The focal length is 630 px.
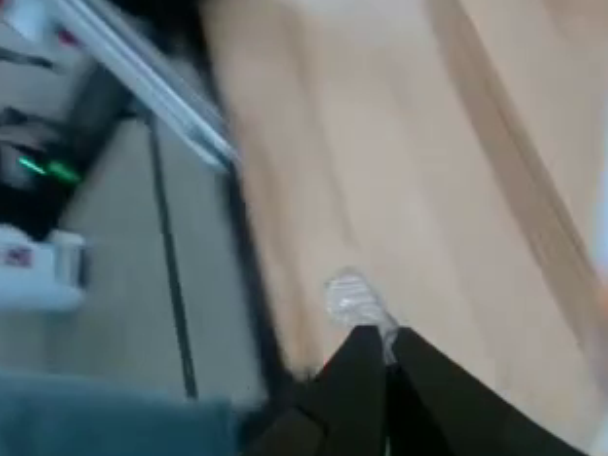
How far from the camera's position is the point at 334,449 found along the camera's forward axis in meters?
0.064

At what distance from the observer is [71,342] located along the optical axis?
2790 millimetres

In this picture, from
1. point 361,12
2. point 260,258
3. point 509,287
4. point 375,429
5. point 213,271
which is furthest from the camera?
point 213,271

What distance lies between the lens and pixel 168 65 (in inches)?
13.54

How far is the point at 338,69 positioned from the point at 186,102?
10.4cm

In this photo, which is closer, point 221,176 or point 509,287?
point 509,287

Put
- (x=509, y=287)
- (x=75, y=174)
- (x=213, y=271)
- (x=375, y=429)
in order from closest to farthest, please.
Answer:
(x=375, y=429), (x=509, y=287), (x=213, y=271), (x=75, y=174)

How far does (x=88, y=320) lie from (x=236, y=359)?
2.524 meters

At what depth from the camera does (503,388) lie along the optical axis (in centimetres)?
18.6

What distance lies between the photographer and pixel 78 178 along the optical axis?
1.624ft

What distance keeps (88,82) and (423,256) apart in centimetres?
33.5

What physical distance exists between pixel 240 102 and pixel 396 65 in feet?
0.369

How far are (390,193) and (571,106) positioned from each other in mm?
75

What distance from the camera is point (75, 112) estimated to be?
485mm

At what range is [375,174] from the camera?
244 millimetres

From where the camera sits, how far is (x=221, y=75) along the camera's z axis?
1.158 feet

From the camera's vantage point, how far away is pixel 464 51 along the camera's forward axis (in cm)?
21.6

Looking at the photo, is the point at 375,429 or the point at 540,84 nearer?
the point at 375,429

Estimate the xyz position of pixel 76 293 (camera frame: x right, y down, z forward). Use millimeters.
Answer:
(-969, 280, 2724)

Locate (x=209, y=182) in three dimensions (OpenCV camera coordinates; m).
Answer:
(-0.051, -0.025, 0.347)

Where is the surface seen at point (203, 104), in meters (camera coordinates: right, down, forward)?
(-0.054, -0.067, 0.345)

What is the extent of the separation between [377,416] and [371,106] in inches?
7.57

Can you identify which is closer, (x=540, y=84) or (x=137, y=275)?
(x=540, y=84)
